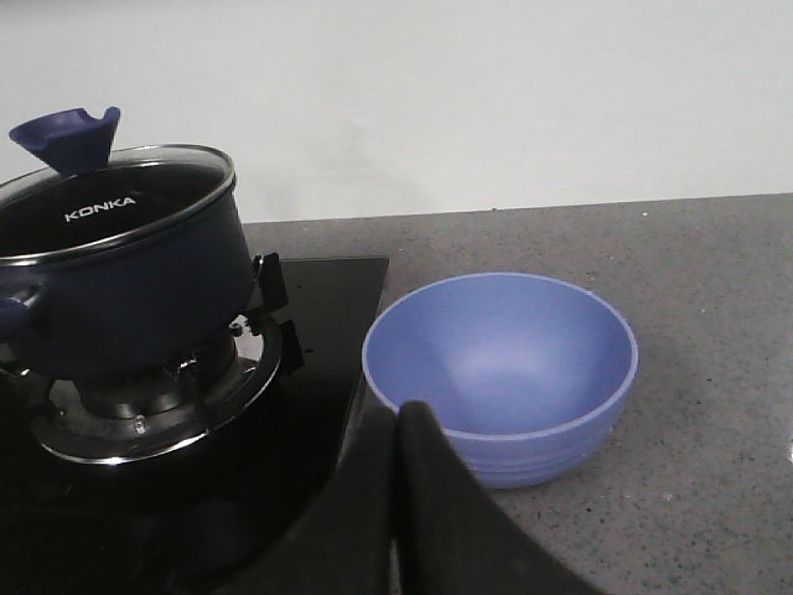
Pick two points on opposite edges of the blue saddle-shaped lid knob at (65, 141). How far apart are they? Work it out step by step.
Actual size ≈ 4.1 cm
Opposite edges: (63, 110), (69, 173)
Size in the image = √((69 - 63)² + (173 - 110)²) = 63 px
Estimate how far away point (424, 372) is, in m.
0.393
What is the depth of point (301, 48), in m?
0.580
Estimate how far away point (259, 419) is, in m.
0.408
